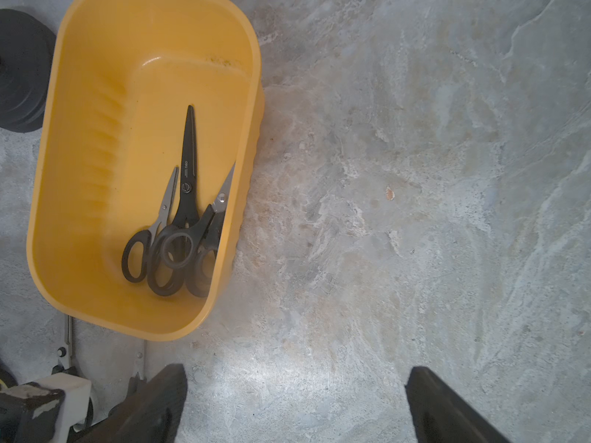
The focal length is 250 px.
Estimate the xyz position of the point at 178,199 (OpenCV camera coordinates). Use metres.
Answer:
(-0.120, -0.020, 0.258)

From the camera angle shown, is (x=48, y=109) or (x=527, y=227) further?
(x=527, y=227)

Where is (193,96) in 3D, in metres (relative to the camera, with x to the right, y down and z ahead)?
(-0.103, -0.117, 0.258)

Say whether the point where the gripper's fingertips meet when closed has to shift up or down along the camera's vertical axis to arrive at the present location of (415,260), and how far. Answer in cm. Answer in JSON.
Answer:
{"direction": "up", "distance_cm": 2.0}

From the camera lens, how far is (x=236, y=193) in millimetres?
186

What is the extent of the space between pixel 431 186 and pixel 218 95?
0.731 ft

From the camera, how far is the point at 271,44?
0.252 metres

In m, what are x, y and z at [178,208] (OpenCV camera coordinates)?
(-0.118, -0.011, 0.252)

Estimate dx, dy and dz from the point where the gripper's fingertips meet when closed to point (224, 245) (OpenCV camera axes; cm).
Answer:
(-5.3, -3.8, 9.3)

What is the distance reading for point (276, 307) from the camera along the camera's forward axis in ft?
0.815

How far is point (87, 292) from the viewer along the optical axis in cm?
23.0

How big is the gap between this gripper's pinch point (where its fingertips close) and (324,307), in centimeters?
15.5

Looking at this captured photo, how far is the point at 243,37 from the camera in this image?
0.196 metres

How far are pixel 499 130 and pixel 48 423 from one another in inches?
15.87

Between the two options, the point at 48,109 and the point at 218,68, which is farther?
the point at 218,68

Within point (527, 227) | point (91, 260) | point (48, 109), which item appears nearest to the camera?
point (48, 109)

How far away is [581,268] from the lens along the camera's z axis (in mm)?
219

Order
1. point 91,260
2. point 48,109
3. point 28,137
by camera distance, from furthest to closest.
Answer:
point 28,137
point 91,260
point 48,109

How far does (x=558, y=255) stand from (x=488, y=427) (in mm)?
245

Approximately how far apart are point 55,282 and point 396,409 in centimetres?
33.0

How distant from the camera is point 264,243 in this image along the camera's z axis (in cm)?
25.1

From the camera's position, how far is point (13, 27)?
0.870ft

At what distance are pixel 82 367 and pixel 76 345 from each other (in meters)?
0.024

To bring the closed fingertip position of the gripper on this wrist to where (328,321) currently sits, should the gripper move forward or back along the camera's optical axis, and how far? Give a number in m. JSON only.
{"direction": "forward", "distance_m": 0.150}

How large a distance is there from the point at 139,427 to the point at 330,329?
200 millimetres

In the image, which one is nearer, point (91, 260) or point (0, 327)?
point (91, 260)

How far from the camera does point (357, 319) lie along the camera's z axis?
0.239 metres
